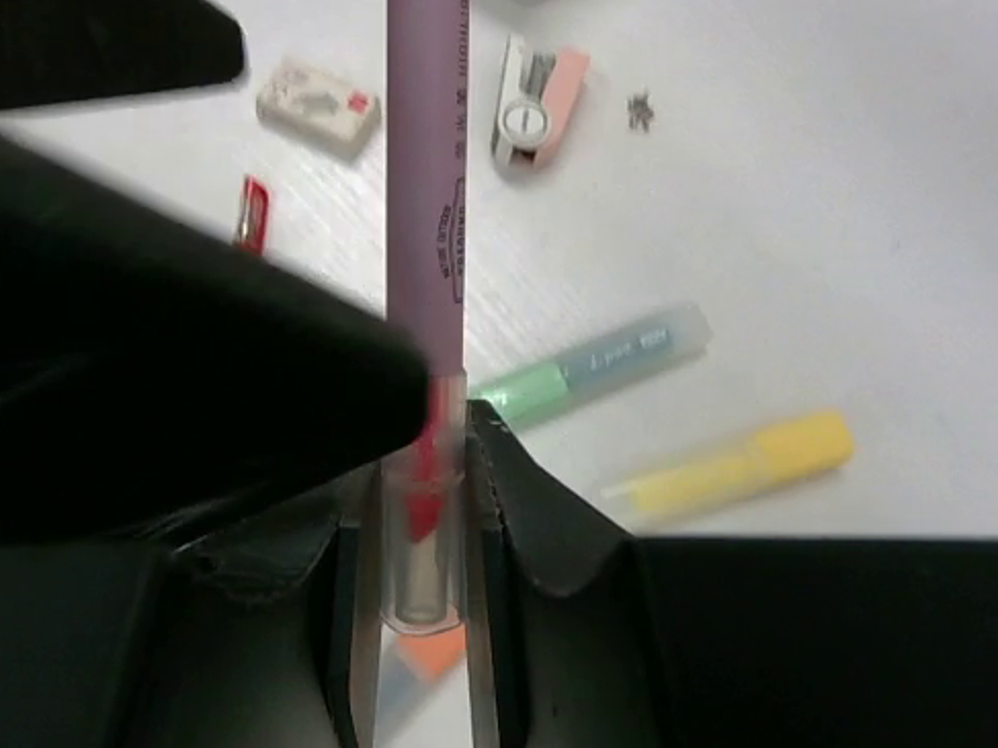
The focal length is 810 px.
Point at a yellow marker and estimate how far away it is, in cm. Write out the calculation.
Location: (781, 453)
Endpoints: (720, 446), (739, 500)
Size in the image = √((739 − 720)² + (500 − 446)²) = 57 px
Real size ≈ 2.4 cm
Distance from the camera = focal length × real size / size in the image = 810 × 2.4 / 57 = 34.1 cm
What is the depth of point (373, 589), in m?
0.115
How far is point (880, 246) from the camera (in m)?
0.388
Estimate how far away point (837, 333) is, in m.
0.374
